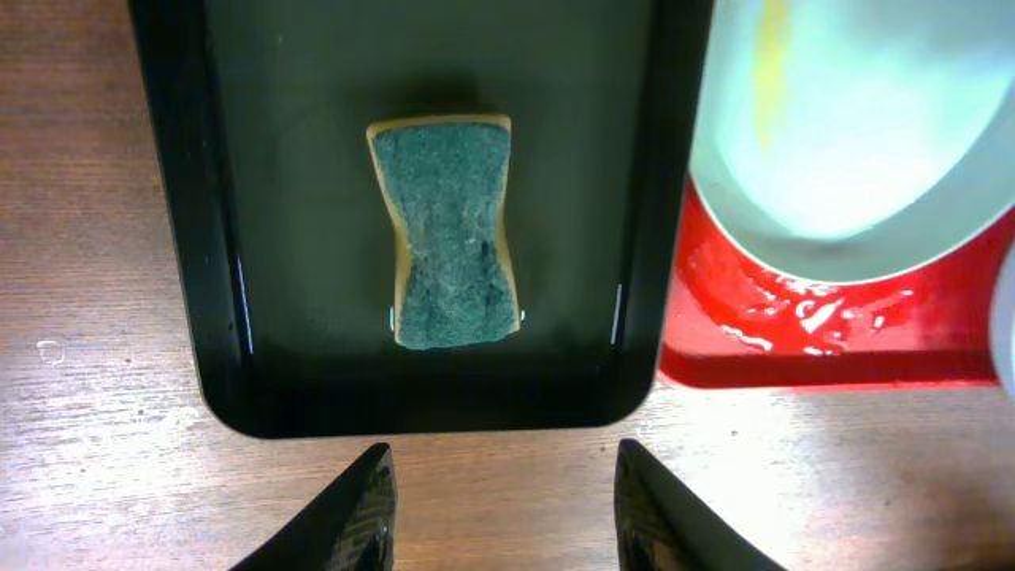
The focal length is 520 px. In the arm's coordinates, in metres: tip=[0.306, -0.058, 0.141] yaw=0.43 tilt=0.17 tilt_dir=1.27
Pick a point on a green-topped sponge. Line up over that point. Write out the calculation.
Green-topped sponge: at (452, 233)
Where the gripper would land: (474, 270)
Gap right in the image ≈ -0.009 m
Gap up in the image ≈ 0.015 m
Image right, in the arm's axes = (cos(yaw), sin(yaw)) = (cos(0.43), sin(0.43)) = (0.909, 0.417)
Image up, in the arm's axes = (-sin(yaw), cos(yaw)) = (-0.417, 0.909)
Move = gap right * image right + gap up * image up = -0.009 * (0.909, 0.417) + 0.015 * (-0.417, 0.909) = (-0.014, 0.010) m
Goal = tip + move = (0.306, -0.058) + (-0.014, 0.010) = (0.292, -0.048) m
Length of the move = sqrt((-0.014)^2 + 0.010^2) = 0.017 m
Lined up before the move (within 0.02 m)? 0.017 < 0.02, so yes
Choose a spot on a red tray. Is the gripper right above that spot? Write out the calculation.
Red tray: at (825, 343)
Where the gripper would land: (474, 270)
Gap right in the image ≈ 0.193 m
Gap up in the image ≈ -0.056 m
Image right, in the arm's axes = (cos(yaw), sin(yaw)) = (cos(0.43), sin(0.43)) = (0.909, 0.417)
Image up, in the arm's axes = (-sin(yaw), cos(yaw)) = (-0.417, 0.909)
Move = gap right * image right + gap up * image up = 0.193 * (0.909, 0.417) + (-0.056) * (-0.417, 0.909) = (0.199, 0.030) m
Goal = tip + move = (0.306, -0.058) + (0.199, 0.030) = (0.505, -0.028) m
Length of the move = sqrt(0.199^2 + 0.030^2) = 0.201 m
Lined up (within 0.02 m)? 0.201 >= 0.02, so no
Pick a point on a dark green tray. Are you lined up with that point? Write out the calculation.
Dark green tray: at (189, 318)
Where the gripper would land: (474, 270)
Gap right in the image ≈ -0.105 m
Gap up in the image ≈ -0.011 m
Image right, in the arm's axes = (cos(yaw), sin(yaw)) = (cos(0.43), sin(0.43)) = (0.909, 0.417)
Image up, in the arm's axes = (-sin(yaw), cos(yaw)) = (-0.417, 0.909)
Move = gap right * image right + gap up * image up = -0.105 * (0.909, 0.417) + (-0.011) * (-0.417, 0.909) = (-0.091, -0.054) m
Goal = tip + move = (0.306, -0.058) + (-0.091, -0.054) = (0.215, -0.112) m
Length of the move = sqrt((-0.091)^2 + (-0.054)^2) = 0.106 m
Lined up (within 0.02 m)? 0.106 >= 0.02, so no
